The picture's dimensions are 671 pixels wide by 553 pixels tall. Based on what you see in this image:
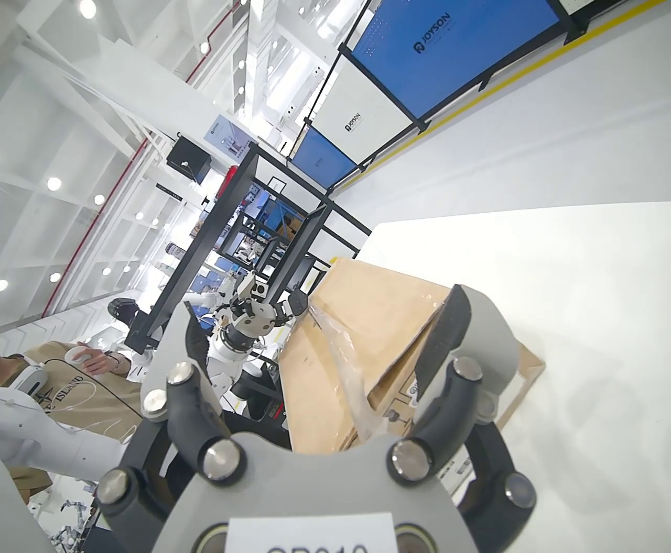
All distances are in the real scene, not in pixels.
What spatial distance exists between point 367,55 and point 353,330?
8.284 ft

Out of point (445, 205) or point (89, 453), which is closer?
point (89, 453)

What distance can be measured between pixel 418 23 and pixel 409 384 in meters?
2.43

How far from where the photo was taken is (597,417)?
0.690 feet

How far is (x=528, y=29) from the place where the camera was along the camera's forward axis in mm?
1436

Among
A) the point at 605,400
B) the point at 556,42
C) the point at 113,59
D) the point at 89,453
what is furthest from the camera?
the point at 113,59

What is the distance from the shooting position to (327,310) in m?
0.41

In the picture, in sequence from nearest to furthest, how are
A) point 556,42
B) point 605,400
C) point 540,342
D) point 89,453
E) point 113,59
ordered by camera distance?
point 605,400 → point 540,342 → point 89,453 → point 556,42 → point 113,59

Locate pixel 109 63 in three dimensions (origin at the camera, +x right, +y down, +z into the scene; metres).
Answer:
(-2.985, -2.930, 3.100)

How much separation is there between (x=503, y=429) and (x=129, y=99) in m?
4.97

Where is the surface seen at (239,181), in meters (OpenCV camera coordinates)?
(-0.327, -0.340, 0.904)

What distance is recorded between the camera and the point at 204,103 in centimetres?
343.7

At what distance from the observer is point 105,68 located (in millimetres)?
3107

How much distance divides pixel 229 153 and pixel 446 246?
387.9 centimetres

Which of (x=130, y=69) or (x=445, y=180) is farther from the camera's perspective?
(x=130, y=69)

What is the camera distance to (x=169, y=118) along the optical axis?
134.63 inches

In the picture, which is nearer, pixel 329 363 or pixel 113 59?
pixel 329 363

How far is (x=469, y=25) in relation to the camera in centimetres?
155.8

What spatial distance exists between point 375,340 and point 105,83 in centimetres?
504.5

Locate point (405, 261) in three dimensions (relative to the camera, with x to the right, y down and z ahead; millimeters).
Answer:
(178, -35, 603)

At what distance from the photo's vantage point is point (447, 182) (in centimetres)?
162.6

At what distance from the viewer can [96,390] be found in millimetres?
828

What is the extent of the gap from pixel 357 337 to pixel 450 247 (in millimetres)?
311
